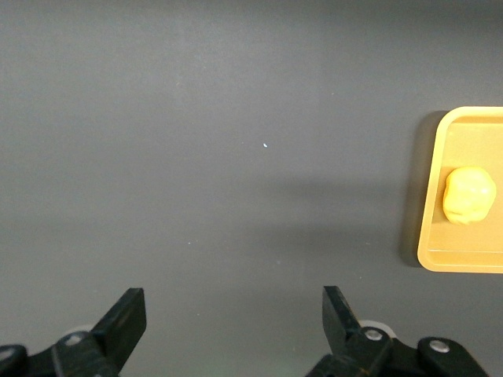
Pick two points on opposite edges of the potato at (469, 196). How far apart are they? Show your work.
Real size ≈ 8.6 cm
Endpoints: (469, 166), (469, 224)
Apparent size = 224 - 166 = 58 px
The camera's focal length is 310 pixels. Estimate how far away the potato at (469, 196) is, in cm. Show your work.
Depth = focal length · real size / apparent size = 310 · 8.6 / 58 = 46.0 cm
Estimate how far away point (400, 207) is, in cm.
50.3
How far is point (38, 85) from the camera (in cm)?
47.3
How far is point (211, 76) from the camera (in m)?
0.461
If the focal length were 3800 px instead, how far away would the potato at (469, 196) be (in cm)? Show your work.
Depth = focal length · real size / apparent size = 3800 · 8.6 / 58 = 563.4 cm
